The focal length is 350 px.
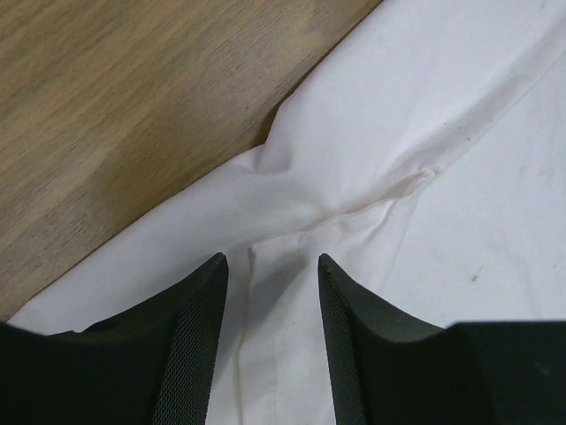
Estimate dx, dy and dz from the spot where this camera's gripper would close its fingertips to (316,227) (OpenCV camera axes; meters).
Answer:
(0.022, -0.013, 0.030)

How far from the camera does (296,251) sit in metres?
0.18

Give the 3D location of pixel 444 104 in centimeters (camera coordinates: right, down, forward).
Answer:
(8.9, -6.3, 19.3)

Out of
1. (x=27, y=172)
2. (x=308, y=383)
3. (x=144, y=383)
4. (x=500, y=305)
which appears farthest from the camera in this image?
(x=500, y=305)

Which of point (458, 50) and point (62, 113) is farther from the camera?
point (458, 50)

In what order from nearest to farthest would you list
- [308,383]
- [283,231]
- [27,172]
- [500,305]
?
[27,172] < [283,231] < [308,383] < [500,305]

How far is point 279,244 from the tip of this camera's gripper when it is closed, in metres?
0.03

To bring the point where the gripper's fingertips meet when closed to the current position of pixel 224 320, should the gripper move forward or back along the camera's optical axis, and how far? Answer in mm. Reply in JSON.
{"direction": "forward", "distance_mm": 19}

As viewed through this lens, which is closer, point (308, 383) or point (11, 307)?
point (11, 307)

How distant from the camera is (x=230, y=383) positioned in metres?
0.18

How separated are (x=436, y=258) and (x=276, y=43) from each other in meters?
0.15

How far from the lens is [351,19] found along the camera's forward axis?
0.17m

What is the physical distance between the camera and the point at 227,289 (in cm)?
16.7

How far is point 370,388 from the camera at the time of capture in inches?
2.42

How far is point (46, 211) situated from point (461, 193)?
0.706 feet

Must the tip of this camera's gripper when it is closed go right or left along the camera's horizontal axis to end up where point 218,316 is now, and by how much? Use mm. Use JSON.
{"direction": "left", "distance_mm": 19}

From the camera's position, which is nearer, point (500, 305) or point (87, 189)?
point (87, 189)

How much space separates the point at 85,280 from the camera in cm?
14.4

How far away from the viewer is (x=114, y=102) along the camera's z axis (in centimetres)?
13.9

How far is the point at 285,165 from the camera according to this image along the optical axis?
164mm

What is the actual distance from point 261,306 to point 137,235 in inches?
2.75

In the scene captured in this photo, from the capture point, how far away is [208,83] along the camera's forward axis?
15.0cm

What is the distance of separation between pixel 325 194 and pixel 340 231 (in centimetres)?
2.2

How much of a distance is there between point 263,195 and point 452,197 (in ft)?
0.39

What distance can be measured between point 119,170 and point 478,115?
0.645ft

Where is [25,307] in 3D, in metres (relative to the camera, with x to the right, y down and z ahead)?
(-0.106, 0.037, 0.140)

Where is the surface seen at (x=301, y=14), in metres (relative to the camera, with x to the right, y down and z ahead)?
(0.007, -0.093, 0.158)
